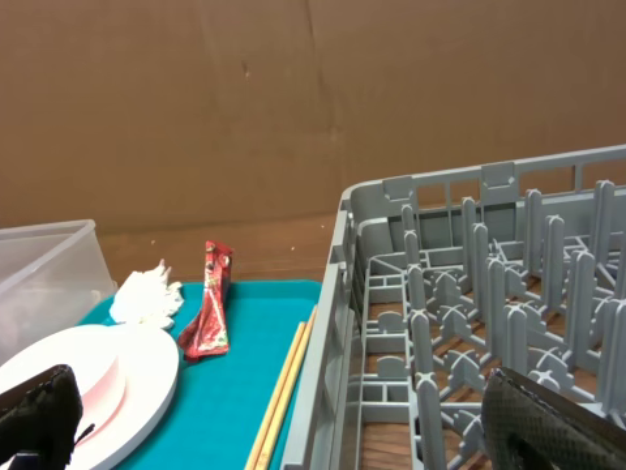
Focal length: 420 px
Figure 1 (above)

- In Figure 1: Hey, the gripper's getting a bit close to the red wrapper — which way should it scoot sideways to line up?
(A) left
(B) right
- A
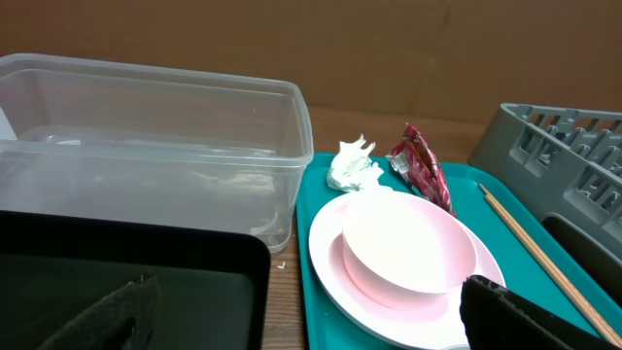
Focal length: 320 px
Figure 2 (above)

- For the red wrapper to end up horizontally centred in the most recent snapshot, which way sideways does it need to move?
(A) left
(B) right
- A
